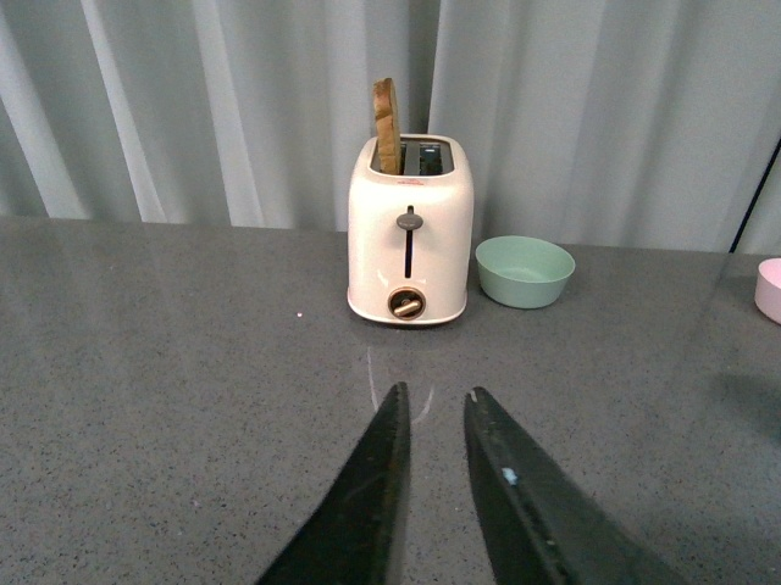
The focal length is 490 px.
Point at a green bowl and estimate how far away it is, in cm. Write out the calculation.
Location: (525, 271)
Opposite edges: (478, 271), (572, 271)
Apparent span = 572 - 478 = 94 px
Physical span: about 11.5 cm
Distance = focal length * physical span / apparent span = 490 * 11.5 / 94 = 59.9 cm
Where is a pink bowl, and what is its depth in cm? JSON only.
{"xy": [769, 283], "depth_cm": 56.8}
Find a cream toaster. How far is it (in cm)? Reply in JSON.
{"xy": [410, 218], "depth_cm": 44.2}
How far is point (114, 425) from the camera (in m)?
0.42
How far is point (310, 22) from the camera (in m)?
0.63
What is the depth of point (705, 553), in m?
0.33
